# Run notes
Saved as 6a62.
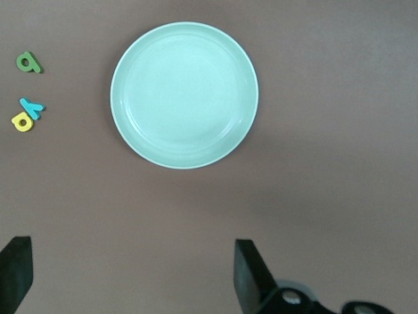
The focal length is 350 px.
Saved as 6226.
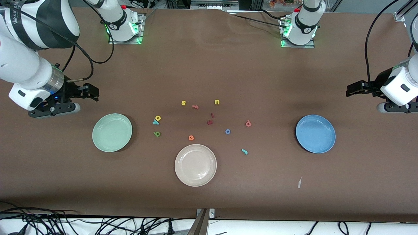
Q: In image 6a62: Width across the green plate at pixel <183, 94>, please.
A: Approx. 7.9 in.
